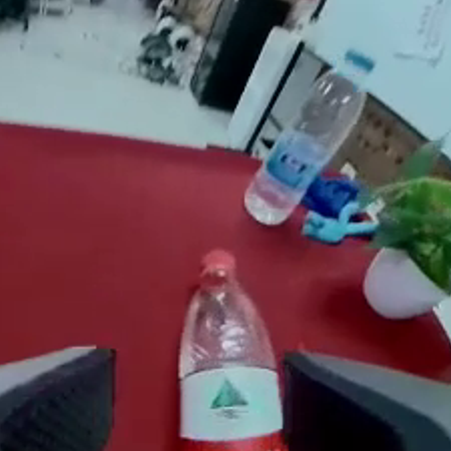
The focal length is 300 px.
camera to the bottle near 309,141 distance pls
(Unit: inches)
=> About 12.1 in.
I'm wondering whether the bottle near 309,141 is less wide than 3 in. (yes/no)
=> Yes
